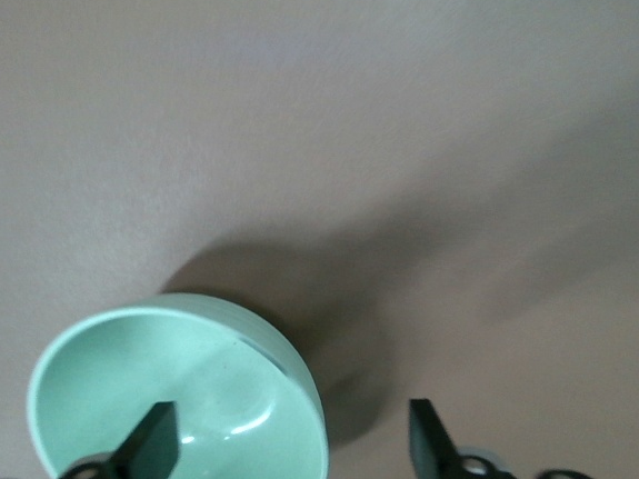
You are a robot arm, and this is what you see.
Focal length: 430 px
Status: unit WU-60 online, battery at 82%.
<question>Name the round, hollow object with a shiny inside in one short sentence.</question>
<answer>It is a bowl.</answer>
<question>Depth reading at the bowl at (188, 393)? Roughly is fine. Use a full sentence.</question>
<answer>The bowl at (188, 393) sits 225 millimeters from the camera.</answer>
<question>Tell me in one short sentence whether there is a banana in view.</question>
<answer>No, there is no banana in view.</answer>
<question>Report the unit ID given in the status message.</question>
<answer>Unit WU-60</answer>
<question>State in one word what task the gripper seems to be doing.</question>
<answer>Grasping</answer>
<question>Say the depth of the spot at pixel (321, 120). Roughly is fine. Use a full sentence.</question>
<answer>The z-distance from the camera to the spot at pixel (321, 120) is 194 millimeters.</answer>
